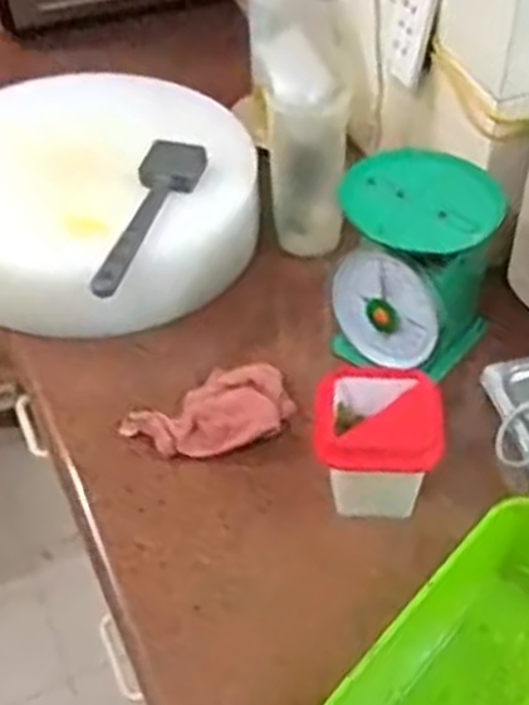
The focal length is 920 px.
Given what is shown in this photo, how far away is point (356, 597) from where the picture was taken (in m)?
0.812

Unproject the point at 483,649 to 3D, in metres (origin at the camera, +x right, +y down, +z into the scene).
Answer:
(0.191, 0.261, 0.773)

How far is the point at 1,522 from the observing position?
1811mm

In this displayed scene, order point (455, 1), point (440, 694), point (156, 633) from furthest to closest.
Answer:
1. point (455, 1)
2. point (156, 633)
3. point (440, 694)

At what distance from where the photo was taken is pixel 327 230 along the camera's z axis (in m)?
1.121

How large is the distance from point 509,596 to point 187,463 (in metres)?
0.342

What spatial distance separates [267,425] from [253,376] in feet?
0.195

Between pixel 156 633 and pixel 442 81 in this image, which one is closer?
pixel 156 633

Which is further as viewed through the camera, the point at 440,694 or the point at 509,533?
the point at 509,533

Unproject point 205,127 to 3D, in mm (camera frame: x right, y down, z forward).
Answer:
(-65, -258, 1118)

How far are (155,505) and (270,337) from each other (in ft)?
1.204

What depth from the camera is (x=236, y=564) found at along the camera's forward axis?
2.781 feet

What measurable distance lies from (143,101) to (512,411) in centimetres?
57.5

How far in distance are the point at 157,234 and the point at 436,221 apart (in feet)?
1.077

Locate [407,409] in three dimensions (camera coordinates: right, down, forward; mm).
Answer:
(128, 51, 811)

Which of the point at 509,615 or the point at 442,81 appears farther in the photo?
the point at 442,81

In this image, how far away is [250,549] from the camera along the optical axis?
85.4 centimetres

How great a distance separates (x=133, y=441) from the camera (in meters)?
0.949

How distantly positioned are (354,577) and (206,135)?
556 mm

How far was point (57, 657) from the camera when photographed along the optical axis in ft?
5.581

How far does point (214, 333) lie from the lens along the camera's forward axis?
1.124 metres

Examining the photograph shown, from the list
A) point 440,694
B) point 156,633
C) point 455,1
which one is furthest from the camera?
point 455,1

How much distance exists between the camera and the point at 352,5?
1175 millimetres
